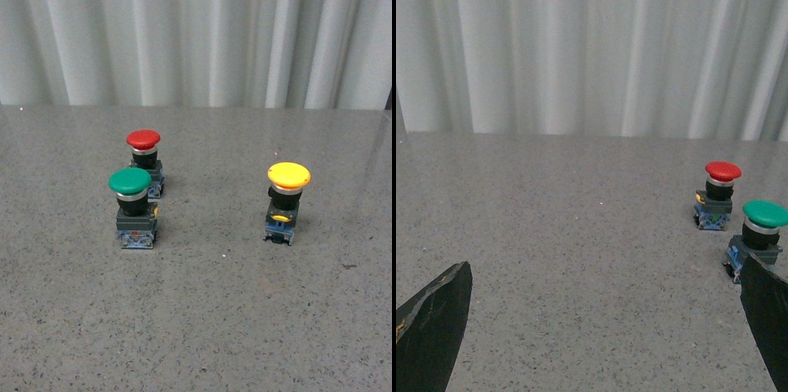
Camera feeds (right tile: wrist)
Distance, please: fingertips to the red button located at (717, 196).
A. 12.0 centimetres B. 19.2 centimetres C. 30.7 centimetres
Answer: C
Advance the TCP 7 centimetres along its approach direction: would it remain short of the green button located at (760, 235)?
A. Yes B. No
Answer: A
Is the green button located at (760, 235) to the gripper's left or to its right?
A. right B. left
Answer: A
